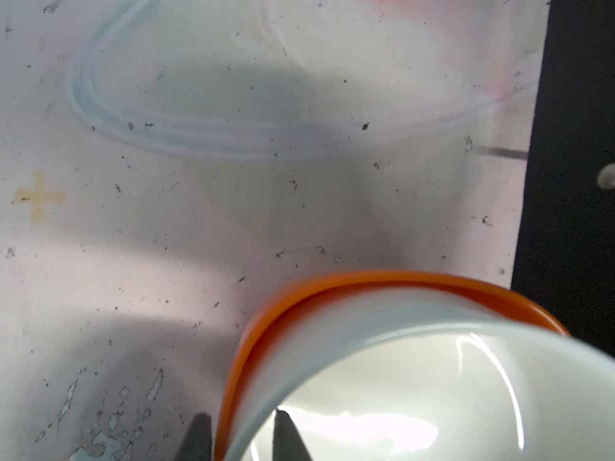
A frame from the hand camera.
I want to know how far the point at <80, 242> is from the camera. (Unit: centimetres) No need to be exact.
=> 15 cm.
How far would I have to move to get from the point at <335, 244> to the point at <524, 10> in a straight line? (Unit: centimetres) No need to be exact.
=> 15 cm.
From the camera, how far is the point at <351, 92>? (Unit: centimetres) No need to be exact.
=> 18 cm.
